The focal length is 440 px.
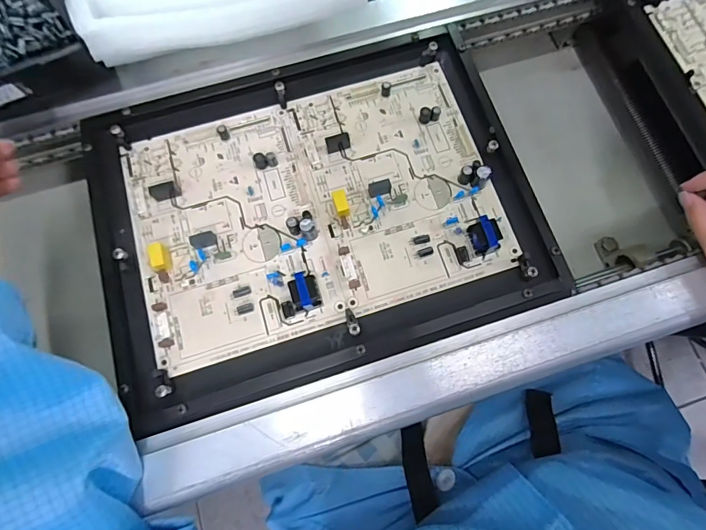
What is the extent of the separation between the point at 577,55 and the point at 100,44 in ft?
1.630

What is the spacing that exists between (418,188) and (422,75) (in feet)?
0.368

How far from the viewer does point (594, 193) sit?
460 mm

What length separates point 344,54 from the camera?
0.395 m

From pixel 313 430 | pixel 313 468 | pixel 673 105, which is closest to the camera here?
pixel 313 430

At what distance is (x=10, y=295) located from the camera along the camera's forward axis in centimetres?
26.6

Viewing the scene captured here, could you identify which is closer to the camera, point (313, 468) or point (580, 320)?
point (580, 320)

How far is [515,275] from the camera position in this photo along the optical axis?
33.8cm

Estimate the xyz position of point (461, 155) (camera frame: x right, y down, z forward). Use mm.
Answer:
(93, -93, 366)

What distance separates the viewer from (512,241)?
1.135ft

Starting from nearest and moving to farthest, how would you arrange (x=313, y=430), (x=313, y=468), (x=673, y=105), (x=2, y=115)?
(x=313, y=430) < (x=2, y=115) < (x=673, y=105) < (x=313, y=468)

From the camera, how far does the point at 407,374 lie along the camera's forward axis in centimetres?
31.6

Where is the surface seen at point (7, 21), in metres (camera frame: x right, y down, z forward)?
(-0.282, -0.199, 0.369)

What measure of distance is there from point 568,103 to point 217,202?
413mm

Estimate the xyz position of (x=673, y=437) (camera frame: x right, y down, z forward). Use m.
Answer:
(0.327, 0.176, 0.435)

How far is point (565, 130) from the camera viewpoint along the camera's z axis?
49.2 cm

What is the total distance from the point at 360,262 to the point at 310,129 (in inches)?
5.05

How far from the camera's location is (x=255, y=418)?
12.29 inches

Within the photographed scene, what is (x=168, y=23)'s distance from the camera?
0.316 meters

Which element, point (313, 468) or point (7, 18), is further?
point (313, 468)

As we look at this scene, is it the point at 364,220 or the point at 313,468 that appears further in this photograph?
the point at 313,468

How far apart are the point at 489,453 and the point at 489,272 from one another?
189 mm

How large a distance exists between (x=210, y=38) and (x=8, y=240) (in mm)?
299
